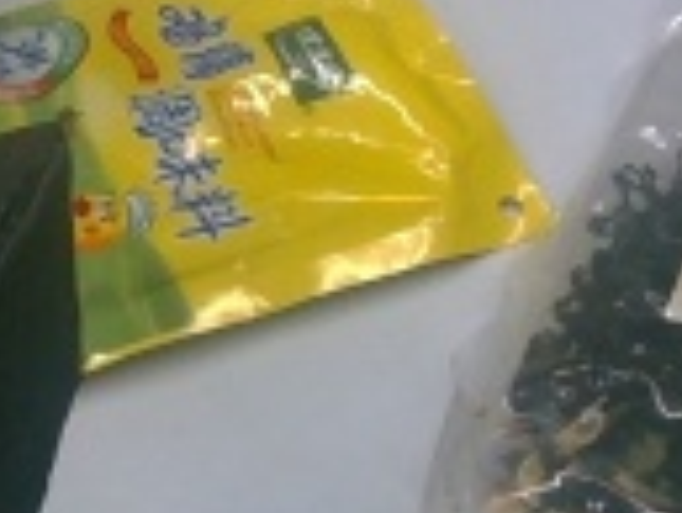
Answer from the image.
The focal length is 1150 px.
Depth to point (177,224), please. (Unit: mm) -> Approximately 301 mm.
Compute the depth of point (44,50) in camera coordinates. (Unit: mm) -> About 342 mm from the camera.
Along the viewing direction, how far away is point (92,235) (mm)? -> 298 mm.
Depth estimate for point (652,499), please. (Unit: mm) -> About 238 mm.
What distance is point (378,267) from the camera at (mm)? -> 299 mm.
